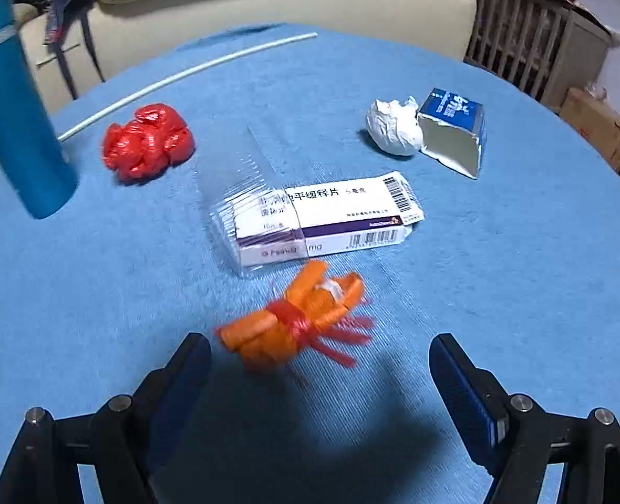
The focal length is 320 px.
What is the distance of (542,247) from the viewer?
8.12 inches

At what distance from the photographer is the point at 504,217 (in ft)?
0.738

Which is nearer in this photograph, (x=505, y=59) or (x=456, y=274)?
(x=456, y=274)

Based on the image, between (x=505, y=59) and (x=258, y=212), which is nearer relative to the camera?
(x=258, y=212)

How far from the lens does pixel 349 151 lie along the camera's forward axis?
0.885 ft

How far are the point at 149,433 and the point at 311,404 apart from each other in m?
0.097

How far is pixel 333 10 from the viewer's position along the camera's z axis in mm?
530

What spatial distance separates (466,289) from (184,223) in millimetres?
194

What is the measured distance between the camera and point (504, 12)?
1.257 m

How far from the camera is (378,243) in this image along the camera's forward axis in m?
0.202

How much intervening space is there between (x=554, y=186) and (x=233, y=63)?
0.455 metres

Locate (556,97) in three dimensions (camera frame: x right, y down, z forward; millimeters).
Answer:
(1420, -898, 1303)

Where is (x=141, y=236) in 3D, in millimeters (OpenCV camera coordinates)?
(-121, -11, 209)

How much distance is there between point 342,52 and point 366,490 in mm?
549

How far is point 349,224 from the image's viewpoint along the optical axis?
192mm

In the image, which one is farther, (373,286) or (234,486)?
(373,286)

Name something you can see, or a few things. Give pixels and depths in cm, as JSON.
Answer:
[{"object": "blue tablecloth", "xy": [529, 285], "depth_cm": 18.5}]

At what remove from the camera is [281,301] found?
0.156m
